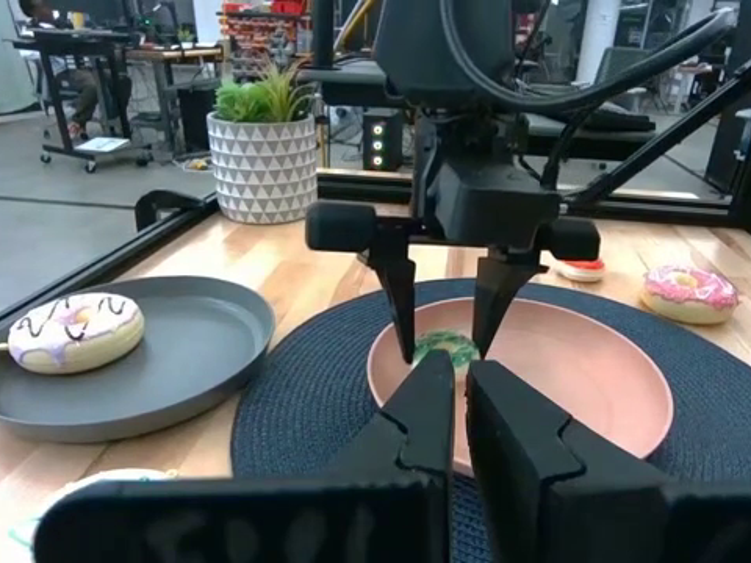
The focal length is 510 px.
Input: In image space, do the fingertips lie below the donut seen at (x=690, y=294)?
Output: Yes.
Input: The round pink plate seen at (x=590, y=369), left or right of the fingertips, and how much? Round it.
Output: Right: 12 centimeters.
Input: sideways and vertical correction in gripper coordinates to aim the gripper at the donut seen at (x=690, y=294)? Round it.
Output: Right: 25 centimeters; down: 11 centimeters.
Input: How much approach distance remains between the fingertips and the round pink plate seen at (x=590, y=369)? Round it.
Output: ~24 centimeters.
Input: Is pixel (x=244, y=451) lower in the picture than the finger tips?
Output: Yes.
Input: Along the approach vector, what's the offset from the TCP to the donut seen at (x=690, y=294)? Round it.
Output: ~35 centimeters.
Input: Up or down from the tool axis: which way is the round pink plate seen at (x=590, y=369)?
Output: Down.
